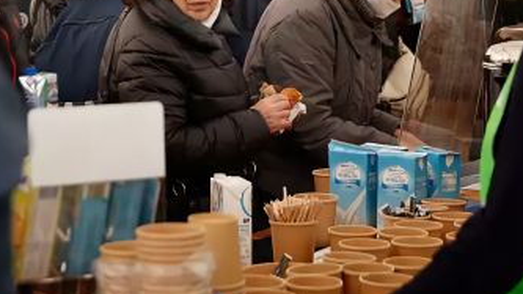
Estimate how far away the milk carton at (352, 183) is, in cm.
293.8
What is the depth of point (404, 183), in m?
2.920
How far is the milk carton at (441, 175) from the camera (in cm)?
306.4
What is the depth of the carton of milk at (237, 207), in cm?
248.2
